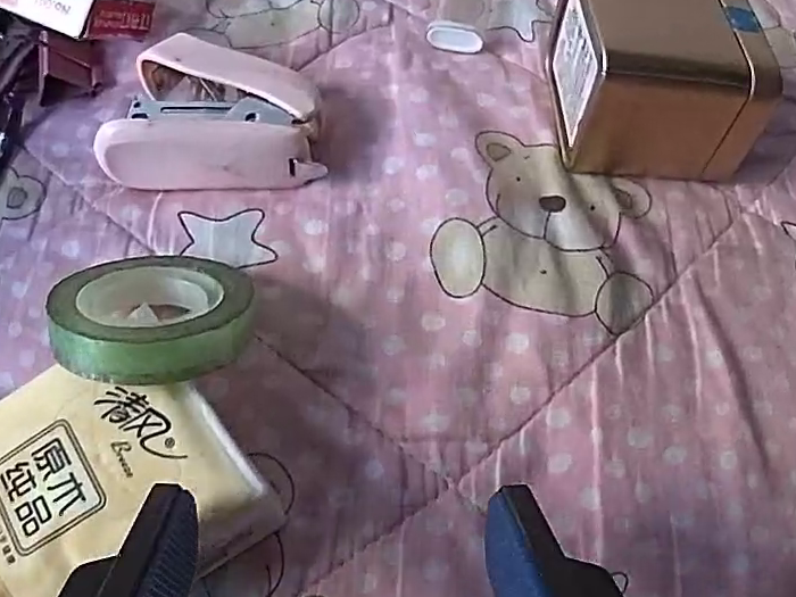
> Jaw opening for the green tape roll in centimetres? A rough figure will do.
4
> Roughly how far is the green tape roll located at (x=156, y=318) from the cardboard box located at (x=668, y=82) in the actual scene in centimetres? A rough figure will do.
13
